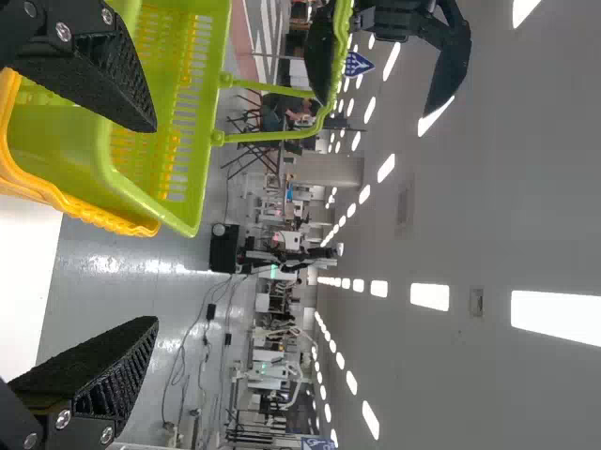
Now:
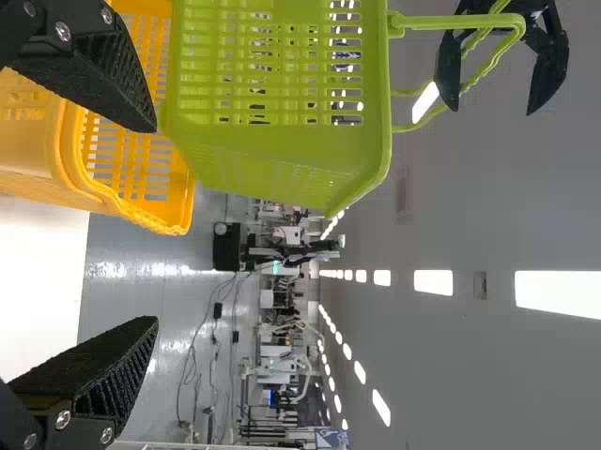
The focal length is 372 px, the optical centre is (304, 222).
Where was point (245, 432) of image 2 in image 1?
[232, 436]
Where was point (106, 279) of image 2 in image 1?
[97, 274]
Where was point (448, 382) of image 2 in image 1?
[439, 398]
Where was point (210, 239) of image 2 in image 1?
[208, 240]
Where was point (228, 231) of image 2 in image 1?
[226, 232]
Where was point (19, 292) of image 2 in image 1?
out of view
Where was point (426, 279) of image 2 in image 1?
[423, 293]
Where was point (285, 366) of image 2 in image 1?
[277, 371]
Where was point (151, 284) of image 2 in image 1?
[144, 282]
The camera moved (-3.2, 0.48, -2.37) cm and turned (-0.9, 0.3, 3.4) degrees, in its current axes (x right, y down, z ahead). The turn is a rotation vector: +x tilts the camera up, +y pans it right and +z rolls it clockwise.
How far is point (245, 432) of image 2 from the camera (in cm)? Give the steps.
Match in image 1: (232, 436)
Lens distortion: small
Without the rotation = (232, 436) rotated by (0.9, -0.3, -3.4) degrees = (243, 432)
Disparity in x = 243 - 245 = -2 px, too small to triangulate
Depth by eye ~ 699.6 cm
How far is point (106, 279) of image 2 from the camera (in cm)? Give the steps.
Match in image 1: (97, 274)
Lens distortion: small
Without the rotation = (97, 274) rotated by (0.9, -0.3, -3.4) degrees = (98, 280)
Disparity in x = 98 - 106 = -8 px, too small to triangulate
Depth by eye ~ 202.8 cm
